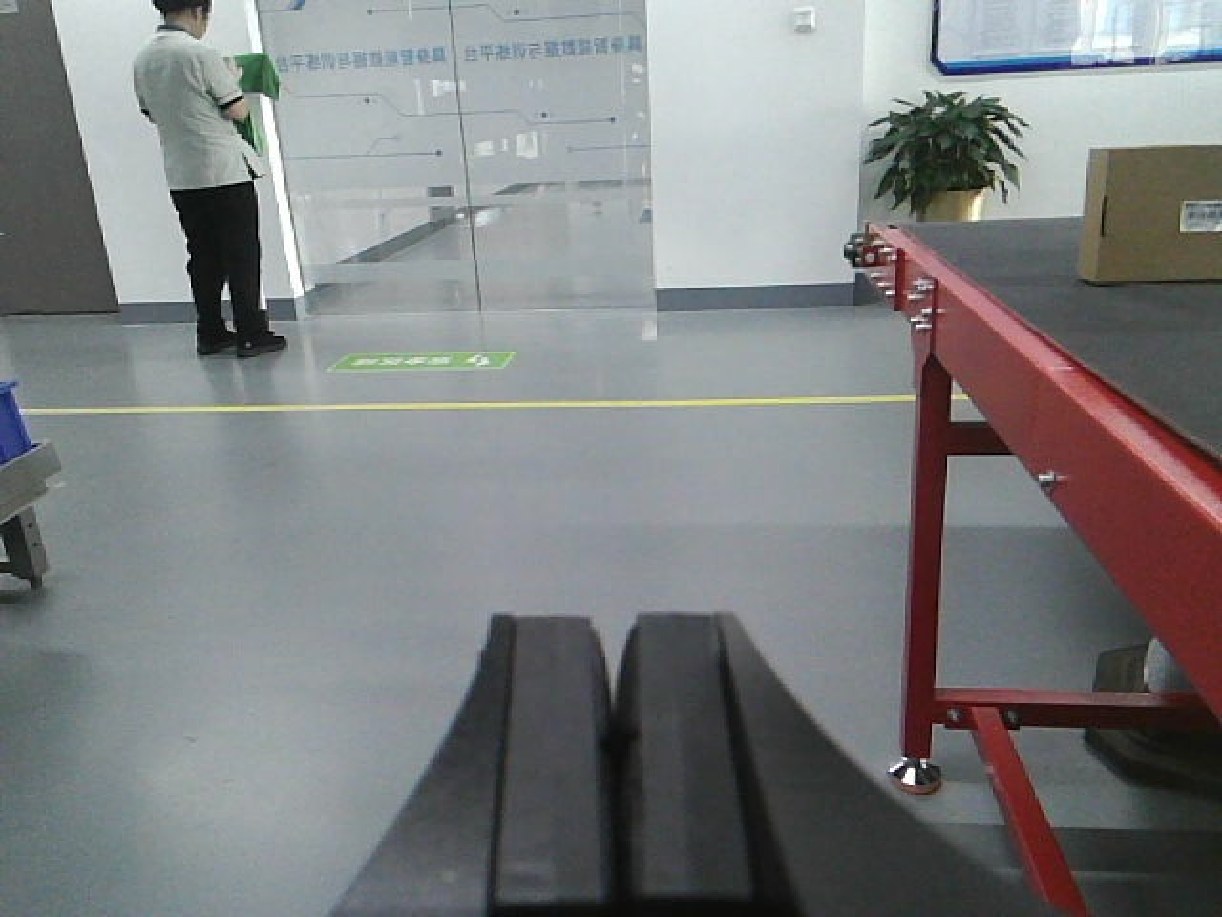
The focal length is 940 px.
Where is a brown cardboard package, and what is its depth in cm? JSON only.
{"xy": [1154, 211], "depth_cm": 110.8}
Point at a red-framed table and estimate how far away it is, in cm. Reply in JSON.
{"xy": [995, 356], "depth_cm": 96.2}
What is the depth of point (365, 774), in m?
1.500
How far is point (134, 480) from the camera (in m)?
2.771
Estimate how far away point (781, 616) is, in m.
1.866
